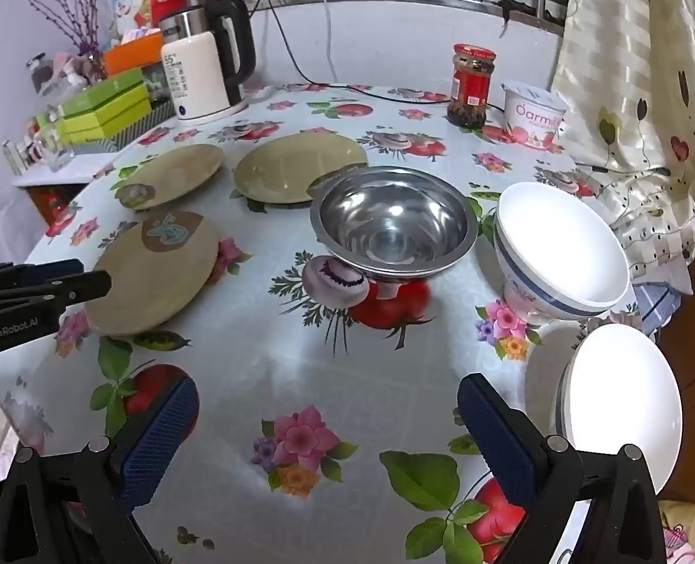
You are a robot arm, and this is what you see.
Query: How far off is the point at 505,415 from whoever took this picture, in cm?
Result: Depth: 7.4 centimetres.
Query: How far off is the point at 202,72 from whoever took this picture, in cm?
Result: Depth: 41.5 centimetres.
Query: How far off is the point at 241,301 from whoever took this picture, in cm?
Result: Depth: 23.2 centimetres.
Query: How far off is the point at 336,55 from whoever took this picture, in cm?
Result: Depth: 61.5 centimetres.
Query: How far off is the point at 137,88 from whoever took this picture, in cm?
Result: Depth: 47.7 centimetres.
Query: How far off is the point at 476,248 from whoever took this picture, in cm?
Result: Depth: 26.2 centimetres.
